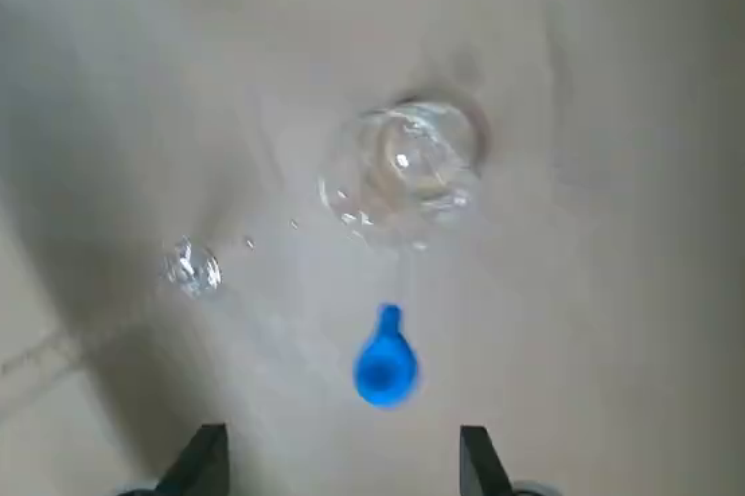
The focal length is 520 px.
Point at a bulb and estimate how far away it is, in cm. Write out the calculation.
Location: (386, 364)
Endpoints: (357, 356), (416, 356)
Span in the image = 416 - 357 = 59 px
Physical span ~ 2.8 cm
Distance = focal length * physical span / span in the image = 520 * 2.8 / 59 = 24.7 cm
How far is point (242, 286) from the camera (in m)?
0.514
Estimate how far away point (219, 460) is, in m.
0.139
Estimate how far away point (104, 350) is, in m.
0.600
